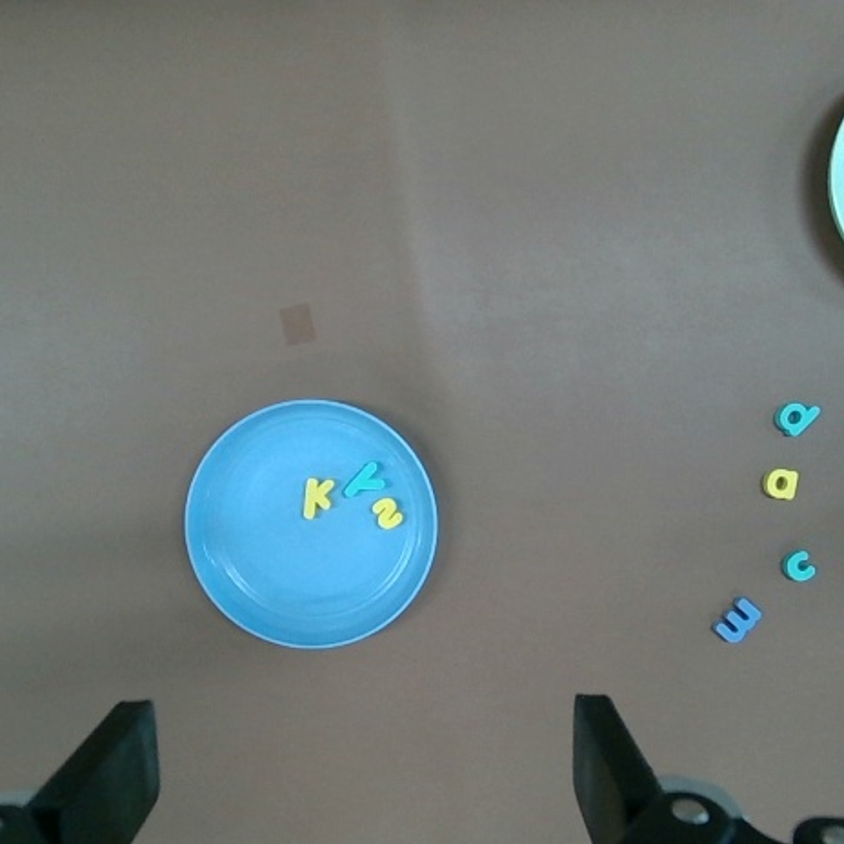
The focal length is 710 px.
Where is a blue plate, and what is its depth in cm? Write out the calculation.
Pixel: (324, 581)
Opposite edges: (186, 523), (437, 523)
Span in the image = 437 - 186 = 251 px
Physical span ≈ 19.7 cm
Depth = focal length × physical span / span in the image = 710 × 19.7 / 251 = 55.7 cm
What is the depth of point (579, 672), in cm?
59.3
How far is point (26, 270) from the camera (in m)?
0.555
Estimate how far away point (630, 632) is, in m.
0.592
